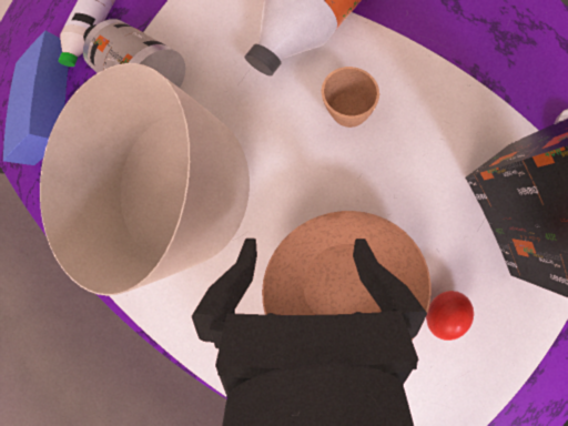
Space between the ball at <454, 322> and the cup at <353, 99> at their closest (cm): 16 centimetres
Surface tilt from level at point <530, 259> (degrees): 90 deg
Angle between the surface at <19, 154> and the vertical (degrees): 1 deg
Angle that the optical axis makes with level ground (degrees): 78 deg
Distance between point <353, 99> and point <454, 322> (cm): 20 centimetres
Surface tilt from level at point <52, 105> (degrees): 90 deg
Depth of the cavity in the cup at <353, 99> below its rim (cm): 4 centimetres
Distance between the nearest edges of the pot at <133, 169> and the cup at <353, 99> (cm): 8 centimetres
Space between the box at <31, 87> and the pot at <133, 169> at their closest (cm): 15 centimetres
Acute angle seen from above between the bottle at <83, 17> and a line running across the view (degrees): 76 deg
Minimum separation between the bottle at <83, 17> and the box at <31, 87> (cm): 2 centimetres
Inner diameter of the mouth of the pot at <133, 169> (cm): 16 centimetres
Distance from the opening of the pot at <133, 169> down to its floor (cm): 11 centimetres
